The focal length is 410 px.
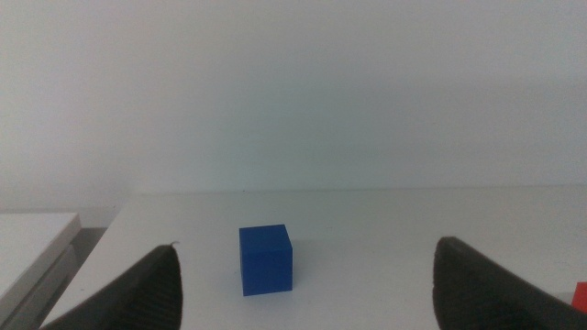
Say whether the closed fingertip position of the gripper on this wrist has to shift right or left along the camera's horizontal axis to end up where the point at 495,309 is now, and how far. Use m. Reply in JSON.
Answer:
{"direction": "right", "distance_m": 0.038}

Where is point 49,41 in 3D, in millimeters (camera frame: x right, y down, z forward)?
(-324, -164, 553)

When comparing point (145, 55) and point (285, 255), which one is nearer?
point (285, 255)

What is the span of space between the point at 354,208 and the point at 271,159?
14.4 centimetres

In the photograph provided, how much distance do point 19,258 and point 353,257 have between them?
0.39 m

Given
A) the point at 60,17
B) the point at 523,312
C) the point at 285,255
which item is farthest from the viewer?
the point at 60,17

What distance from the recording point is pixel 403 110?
616 millimetres

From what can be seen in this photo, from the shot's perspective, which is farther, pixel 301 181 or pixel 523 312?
pixel 301 181

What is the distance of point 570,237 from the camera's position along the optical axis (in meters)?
0.53

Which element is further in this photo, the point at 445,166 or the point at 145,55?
the point at 445,166

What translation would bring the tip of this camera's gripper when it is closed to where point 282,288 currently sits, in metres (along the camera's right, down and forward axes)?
(-0.014, 0.096, 0.309)

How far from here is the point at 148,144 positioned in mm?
616

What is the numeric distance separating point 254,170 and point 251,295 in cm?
24.9

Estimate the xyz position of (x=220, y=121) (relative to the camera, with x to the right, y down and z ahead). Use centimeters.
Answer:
(-10.6, -6.4, 60.8)

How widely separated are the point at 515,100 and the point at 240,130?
0.41 metres

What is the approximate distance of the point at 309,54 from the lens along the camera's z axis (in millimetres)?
578

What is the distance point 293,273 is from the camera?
46.1 cm

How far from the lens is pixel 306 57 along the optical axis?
57.8cm

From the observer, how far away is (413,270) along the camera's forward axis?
468mm

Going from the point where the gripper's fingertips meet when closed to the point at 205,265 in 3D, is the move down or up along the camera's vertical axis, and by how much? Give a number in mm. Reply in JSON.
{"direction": "down", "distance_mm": 83}

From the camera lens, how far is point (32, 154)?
612 millimetres

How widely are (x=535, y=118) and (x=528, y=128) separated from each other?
17 mm

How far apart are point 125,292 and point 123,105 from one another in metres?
0.55

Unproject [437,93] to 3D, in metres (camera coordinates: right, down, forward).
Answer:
(0.211, -0.105, 0.609)

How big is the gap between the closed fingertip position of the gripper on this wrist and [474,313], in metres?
0.04

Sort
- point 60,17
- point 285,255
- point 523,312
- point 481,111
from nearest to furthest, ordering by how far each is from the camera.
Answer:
point 523,312 < point 285,255 < point 60,17 < point 481,111

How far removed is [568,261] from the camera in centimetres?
48.4
